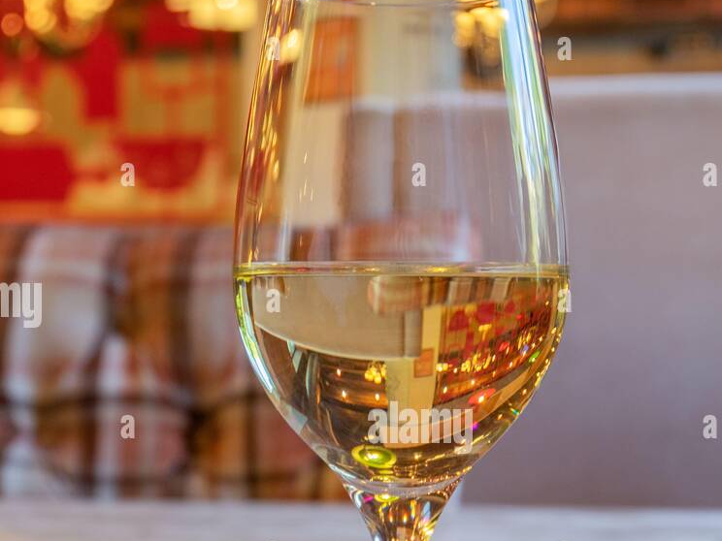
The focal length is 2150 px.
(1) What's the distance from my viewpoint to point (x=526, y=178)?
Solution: 0.485m
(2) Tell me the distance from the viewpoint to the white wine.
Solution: 0.480m
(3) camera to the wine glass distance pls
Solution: 0.481m
